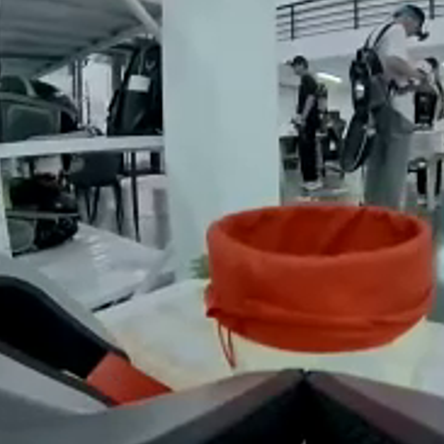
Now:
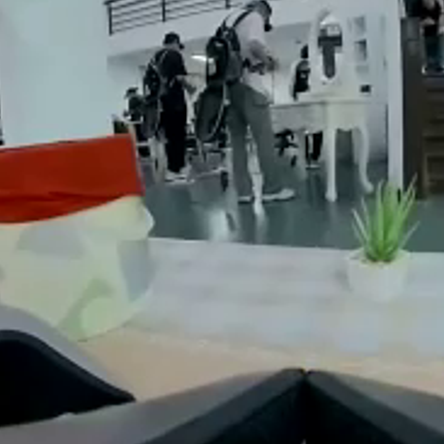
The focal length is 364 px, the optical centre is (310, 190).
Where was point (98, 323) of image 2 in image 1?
out of view
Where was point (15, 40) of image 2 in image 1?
[185, 53]
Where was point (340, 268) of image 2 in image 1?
out of view
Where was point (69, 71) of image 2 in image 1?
[240, 91]
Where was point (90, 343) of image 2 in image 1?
out of view
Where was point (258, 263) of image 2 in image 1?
out of view
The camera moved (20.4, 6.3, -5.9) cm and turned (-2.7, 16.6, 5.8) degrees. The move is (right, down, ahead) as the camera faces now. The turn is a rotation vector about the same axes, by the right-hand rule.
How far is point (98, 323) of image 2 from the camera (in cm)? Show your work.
Same point in image 1: out of view, so can't triangulate
Estimated depth ≈ 32.1 cm
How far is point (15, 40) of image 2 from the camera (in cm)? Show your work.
Same point in image 1: (185, 53)
Lens distortion: too large to triangulate
Estimated depth ≈ 79.0 cm
